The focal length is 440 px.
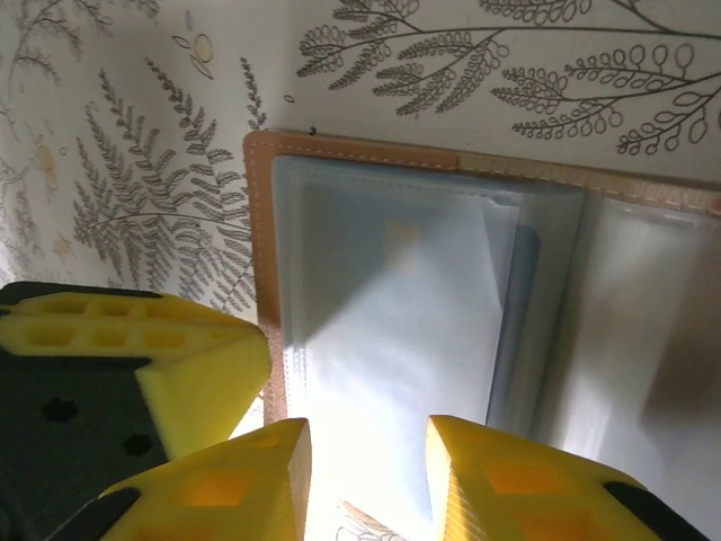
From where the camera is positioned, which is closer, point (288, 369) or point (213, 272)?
point (288, 369)

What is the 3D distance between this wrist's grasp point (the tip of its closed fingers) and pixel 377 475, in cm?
3.4

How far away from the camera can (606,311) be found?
0.268ft

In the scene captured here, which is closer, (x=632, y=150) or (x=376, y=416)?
(x=632, y=150)

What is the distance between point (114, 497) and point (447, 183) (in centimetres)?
7.3

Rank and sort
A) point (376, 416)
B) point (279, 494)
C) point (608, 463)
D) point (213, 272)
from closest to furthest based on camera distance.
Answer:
point (279, 494), point (608, 463), point (376, 416), point (213, 272)

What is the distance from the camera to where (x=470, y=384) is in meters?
0.09

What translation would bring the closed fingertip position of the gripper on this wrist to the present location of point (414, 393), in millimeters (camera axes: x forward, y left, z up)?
(8, -10, 7)

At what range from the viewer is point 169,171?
14.9 cm

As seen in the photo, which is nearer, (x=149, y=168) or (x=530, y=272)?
(x=530, y=272)

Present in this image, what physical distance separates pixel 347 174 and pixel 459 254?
0.100 ft

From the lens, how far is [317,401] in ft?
0.41

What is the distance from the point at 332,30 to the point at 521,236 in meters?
0.06

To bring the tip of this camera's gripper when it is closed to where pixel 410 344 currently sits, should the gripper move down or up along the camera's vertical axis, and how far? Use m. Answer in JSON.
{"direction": "up", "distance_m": 0.019}

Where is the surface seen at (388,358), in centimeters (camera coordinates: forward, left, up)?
(10.2, -0.6, -2.1)

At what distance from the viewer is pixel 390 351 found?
0.331 feet

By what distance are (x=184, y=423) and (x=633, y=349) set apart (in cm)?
9.6

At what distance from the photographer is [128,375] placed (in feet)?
0.30

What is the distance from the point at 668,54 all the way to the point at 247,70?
94 mm

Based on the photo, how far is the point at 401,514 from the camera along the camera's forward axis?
0.397 feet

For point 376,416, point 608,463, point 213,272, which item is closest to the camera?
point 608,463

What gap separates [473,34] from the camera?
0.270 ft

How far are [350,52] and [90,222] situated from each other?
155 millimetres

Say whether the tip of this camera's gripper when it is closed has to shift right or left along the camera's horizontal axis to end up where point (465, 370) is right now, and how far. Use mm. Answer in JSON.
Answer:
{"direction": "right", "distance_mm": 20}

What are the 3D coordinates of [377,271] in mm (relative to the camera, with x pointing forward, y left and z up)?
(96, -3, 0)

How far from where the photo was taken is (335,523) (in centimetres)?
16.3

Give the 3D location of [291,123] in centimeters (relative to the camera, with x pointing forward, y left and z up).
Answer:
(11.3, 1.9, 3.8)
